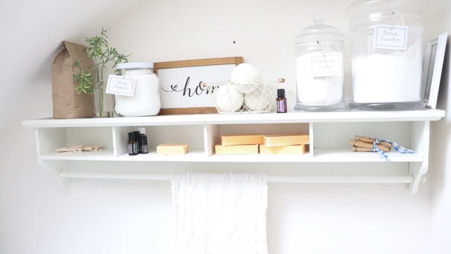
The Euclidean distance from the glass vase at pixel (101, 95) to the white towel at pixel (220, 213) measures 20 inches.
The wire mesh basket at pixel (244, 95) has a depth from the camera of 45 inches.
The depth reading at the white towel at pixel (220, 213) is 49 inches.
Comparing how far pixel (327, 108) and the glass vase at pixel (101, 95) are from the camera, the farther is the glass vase at pixel (101, 95).
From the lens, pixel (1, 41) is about 44 inches away.
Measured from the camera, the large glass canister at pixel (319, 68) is 41 inches away.
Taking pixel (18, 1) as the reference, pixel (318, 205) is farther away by 8 inches.
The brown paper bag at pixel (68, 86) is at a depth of 49 inches.
